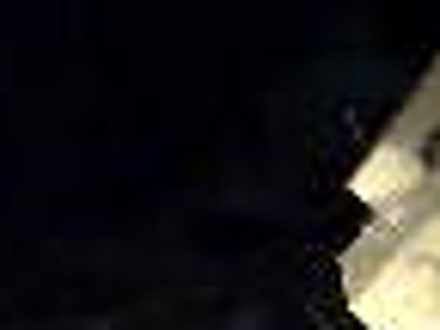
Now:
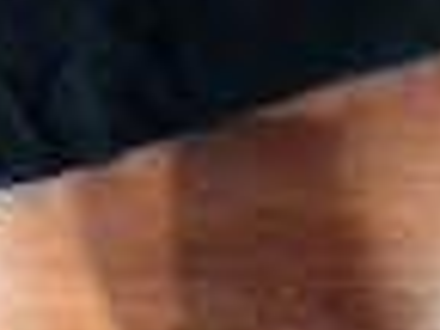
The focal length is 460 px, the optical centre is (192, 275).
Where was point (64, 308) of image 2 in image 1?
out of view
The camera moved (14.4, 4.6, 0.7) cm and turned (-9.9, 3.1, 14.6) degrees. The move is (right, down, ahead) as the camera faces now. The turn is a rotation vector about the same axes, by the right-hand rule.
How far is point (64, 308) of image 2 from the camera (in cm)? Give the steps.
Same point in image 1: out of view, so can't triangulate
Depth by eye ≈ 35.5 cm
